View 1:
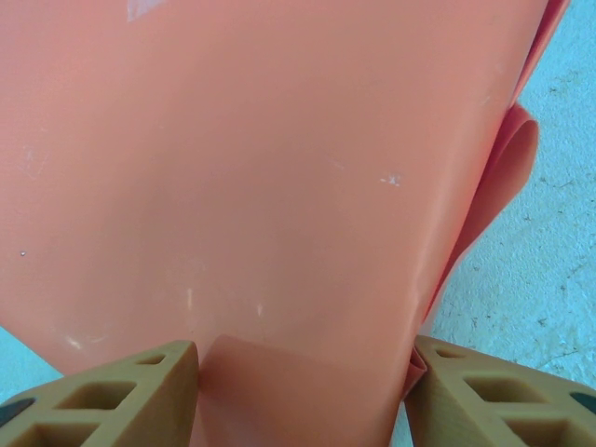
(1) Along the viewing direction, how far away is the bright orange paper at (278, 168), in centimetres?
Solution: 9.0 cm
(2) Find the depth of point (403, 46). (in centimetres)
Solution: 8.0 cm
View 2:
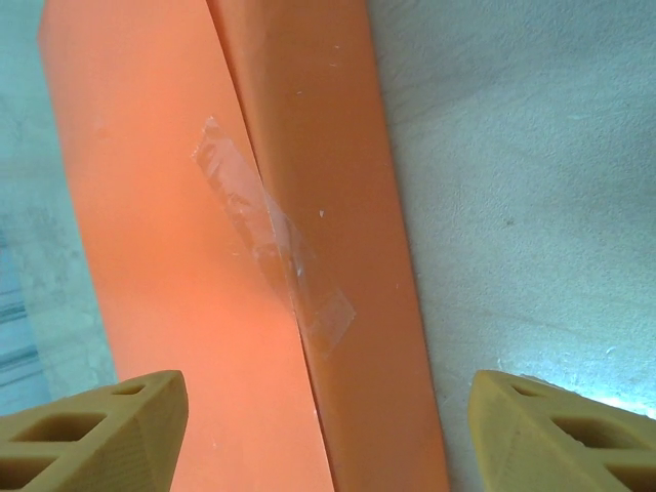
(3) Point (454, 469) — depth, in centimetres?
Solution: 17.5 cm
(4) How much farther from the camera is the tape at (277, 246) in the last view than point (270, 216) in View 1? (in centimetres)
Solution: 2.5 cm
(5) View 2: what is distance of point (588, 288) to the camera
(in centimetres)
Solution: 12.8 cm
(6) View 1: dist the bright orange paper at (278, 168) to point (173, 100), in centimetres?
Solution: 4.3 cm
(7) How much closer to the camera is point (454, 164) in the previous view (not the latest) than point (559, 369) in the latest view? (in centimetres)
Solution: 6.6 cm
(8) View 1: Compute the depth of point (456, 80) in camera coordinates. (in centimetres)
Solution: 7.5 cm
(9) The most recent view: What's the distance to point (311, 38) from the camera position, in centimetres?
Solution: 12.5 cm
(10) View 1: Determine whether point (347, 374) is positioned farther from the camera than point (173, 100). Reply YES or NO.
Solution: NO
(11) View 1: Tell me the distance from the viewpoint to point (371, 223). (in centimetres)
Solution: 7.8 cm
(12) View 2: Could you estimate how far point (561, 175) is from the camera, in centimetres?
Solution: 12.7 cm
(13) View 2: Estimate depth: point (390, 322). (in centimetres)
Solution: 14.9 cm
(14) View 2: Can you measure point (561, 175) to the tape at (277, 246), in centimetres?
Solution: 9.2 cm
